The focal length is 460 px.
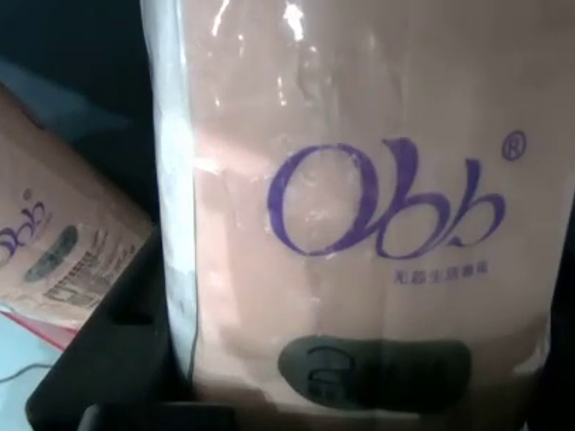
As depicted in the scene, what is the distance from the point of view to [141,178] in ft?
1.166

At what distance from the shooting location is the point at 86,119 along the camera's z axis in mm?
379

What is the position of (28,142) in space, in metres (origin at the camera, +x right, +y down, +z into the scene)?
(-0.086, -0.024, 0.157)

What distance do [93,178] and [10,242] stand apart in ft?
0.181

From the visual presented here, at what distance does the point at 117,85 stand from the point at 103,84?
0.013 m

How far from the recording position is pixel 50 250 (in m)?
0.180

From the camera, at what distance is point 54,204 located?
0.174 metres

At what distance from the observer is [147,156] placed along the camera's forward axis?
362mm

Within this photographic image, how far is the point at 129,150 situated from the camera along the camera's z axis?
1.201 ft

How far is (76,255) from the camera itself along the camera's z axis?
197 millimetres

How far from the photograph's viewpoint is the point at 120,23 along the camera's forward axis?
1.351ft

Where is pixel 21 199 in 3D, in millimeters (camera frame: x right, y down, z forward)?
(-88, -5, 157)

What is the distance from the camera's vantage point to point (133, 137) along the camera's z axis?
370 millimetres

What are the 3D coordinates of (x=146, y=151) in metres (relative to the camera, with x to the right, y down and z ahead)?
(-0.109, -0.049, 0.364)
